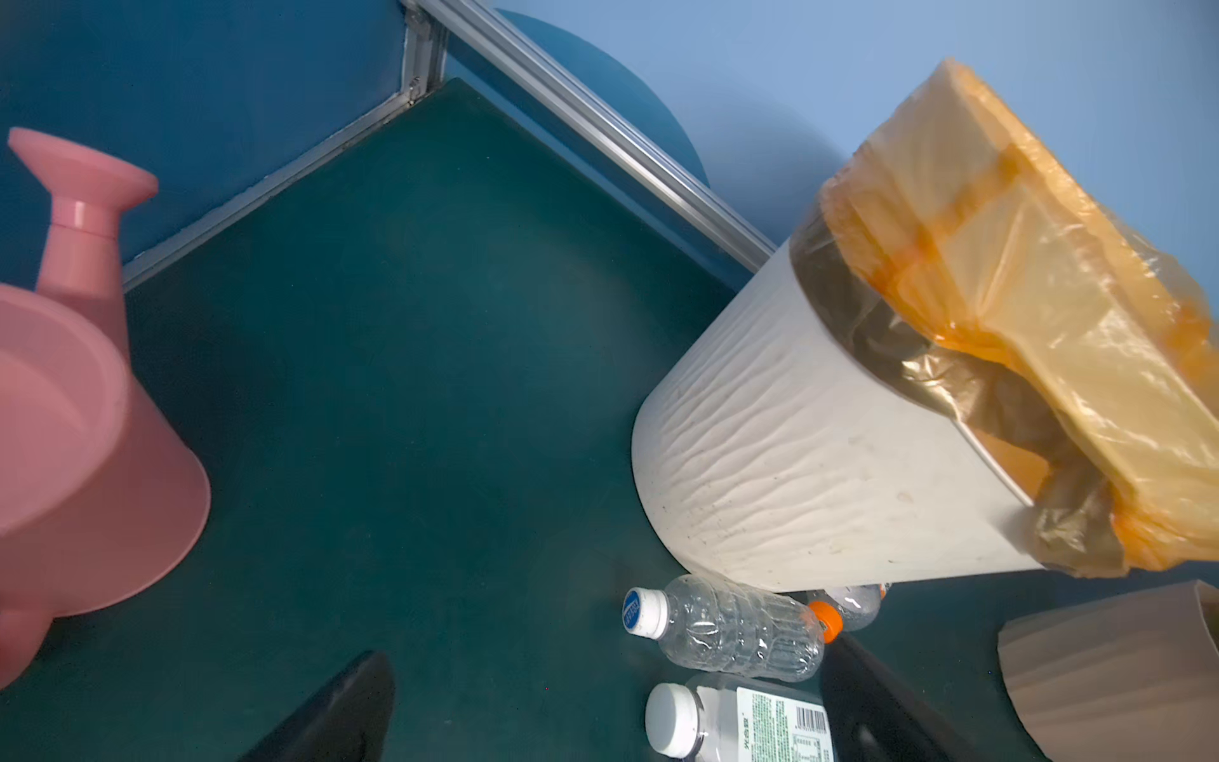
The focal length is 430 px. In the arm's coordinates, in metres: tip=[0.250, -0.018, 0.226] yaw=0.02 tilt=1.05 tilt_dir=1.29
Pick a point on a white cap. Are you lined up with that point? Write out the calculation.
White cap: at (670, 718)
Spot straight below the gripper: (431, 673)
Offset right in the picture: about 0.151 m
Offset up in the picture: about -0.026 m
Picture right, in the arm's axes = (cos(yaw), sin(yaw)) = (cos(0.02), sin(0.02)) = (1.000, 0.020)
Picture up, in the arm's axes = (-sin(yaw), cos(yaw)) = (-0.020, 1.000)
Move = offset right * picture right + offset up * picture up = 0.151 * (1.000, 0.020) + (-0.026) * (-0.020, 1.000) = (0.152, -0.023) m
New position = tip + move = (0.250, -0.018) + (0.152, -0.023) = (0.402, -0.041) m
Length of the move = sqrt(0.152^2 + (-0.023)^2) = 0.154 m
Lined up (within 0.02 m)? 0.154 >= 0.02, so no
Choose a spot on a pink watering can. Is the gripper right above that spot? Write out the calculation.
Pink watering can: at (103, 482)
Spot straight below the gripper: (431, 673)
Offset right in the picture: about -0.137 m
Offset up in the picture: about 0.054 m
Picture right, in the arm's axes = (cos(yaw), sin(yaw)) = (cos(0.02), sin(0.02)) = (1.000, 0.020)
Picture up, in the arm's axes = (-sin(yaw), cos(yaw)) = (-0.020, 1.000)
Move = offset right * picture right + offset up * picture up = -0.137 * (1.000, 0.020) + 0.054 * (-0.020, 1.000) = (-0.138, 0.051) m
New position = tip + move = (0.250, -0.018) + (-0.138, 0.051) = (0.112, 0.033) m
Length of the move = sqrt((-0.138)^2 + 0.051^2) = 0.147 m
Lined up (within 0.02 m)? 0.147 >= 0.02, so no
